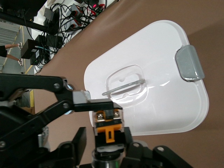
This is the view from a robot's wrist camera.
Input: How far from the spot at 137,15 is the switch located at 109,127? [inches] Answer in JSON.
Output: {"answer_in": 18.8}
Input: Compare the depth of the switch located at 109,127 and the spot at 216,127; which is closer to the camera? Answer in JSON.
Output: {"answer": "switch located at 109,127"}
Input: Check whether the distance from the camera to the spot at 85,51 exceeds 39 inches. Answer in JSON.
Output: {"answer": false}
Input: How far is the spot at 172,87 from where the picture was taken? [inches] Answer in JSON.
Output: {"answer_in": 10.3}
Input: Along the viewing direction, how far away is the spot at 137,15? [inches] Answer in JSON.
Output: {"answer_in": 19.6}
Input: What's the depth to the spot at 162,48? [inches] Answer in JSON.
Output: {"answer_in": 10.9}
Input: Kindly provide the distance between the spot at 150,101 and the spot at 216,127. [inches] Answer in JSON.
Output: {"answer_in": 7.7}
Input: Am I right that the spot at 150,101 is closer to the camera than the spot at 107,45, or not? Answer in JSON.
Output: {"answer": true}
